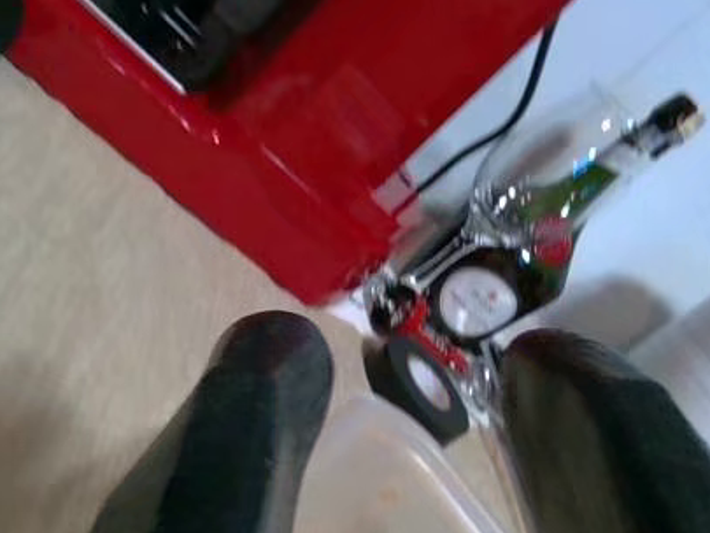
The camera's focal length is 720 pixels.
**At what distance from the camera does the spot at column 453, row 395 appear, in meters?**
0.434

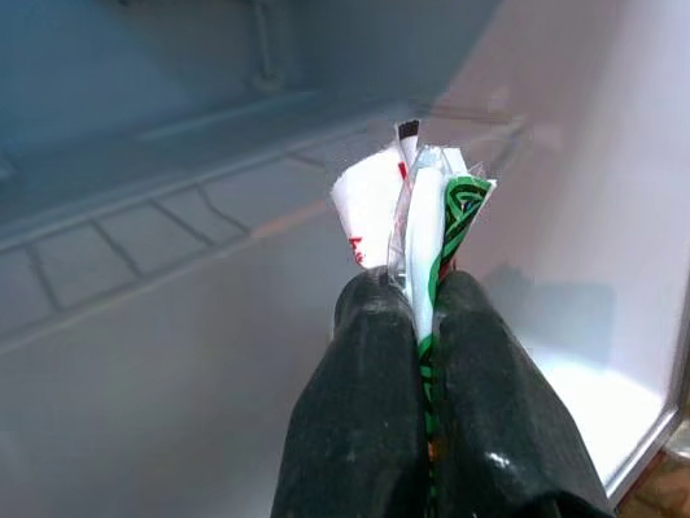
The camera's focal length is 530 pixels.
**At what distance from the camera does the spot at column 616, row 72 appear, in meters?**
0.274

